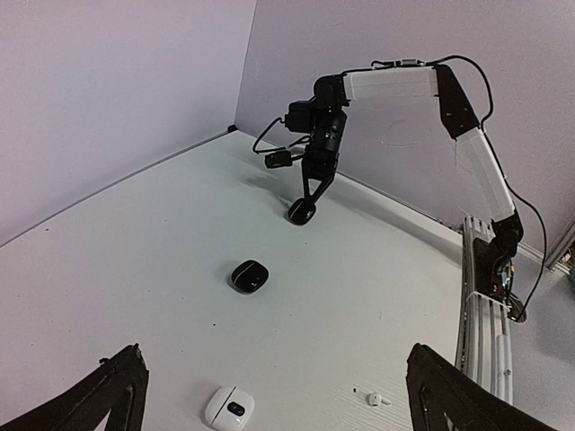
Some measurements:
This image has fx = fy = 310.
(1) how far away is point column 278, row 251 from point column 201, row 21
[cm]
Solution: Approximately 53.0 centimetres.
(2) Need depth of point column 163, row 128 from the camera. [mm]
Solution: Approximately 659 millimetres.
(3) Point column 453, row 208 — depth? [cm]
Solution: Approximately 73.5 centimetres.
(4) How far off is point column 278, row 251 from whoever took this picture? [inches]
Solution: Approximately 20.3 inches.
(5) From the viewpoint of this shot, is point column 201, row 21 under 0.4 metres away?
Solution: No.
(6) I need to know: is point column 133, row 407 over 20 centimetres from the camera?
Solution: No.
